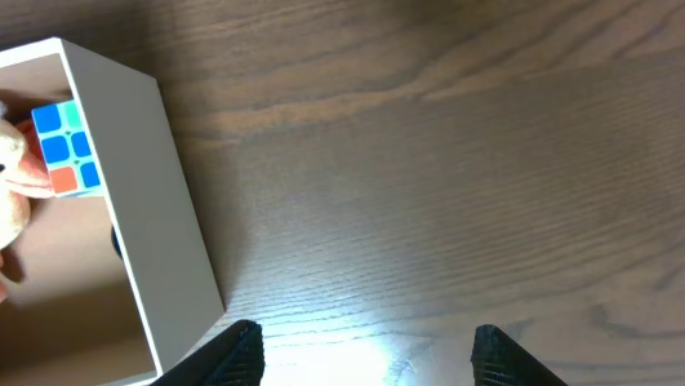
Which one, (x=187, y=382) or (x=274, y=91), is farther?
(x=274, y=91)

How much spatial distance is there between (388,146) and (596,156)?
15.7 cm

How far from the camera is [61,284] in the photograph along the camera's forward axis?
32.9cm

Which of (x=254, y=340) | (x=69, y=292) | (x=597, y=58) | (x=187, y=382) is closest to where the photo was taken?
(x=187, y=382)

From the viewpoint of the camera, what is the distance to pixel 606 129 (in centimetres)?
30.2

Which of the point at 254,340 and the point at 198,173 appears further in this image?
the point at 198,173

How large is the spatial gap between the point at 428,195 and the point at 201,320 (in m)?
0.182

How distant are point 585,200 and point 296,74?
0.237 m

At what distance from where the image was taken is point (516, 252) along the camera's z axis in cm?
31.1

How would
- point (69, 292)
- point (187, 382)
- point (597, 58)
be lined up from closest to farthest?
point (187, 382)
point (597, 58)
point (69, 292)

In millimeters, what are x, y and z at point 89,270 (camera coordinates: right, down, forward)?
(-192, 59, 327)

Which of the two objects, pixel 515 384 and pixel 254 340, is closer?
pixel 515 384

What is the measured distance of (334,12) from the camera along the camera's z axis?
1.015ft

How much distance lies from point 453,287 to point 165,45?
281 millimetres

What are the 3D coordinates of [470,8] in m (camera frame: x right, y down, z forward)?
(0.094, -0.135, 0.304)

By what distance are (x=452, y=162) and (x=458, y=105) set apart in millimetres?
42

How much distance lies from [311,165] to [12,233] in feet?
0.669

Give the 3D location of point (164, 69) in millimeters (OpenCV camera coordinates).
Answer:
(-131, -92, 318)

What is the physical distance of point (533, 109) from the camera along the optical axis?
0.305m

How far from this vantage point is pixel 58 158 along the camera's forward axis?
10.44 inches

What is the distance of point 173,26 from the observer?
31.6cm

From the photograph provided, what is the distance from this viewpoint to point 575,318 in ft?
1.020

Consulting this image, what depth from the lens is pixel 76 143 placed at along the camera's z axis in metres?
0.265
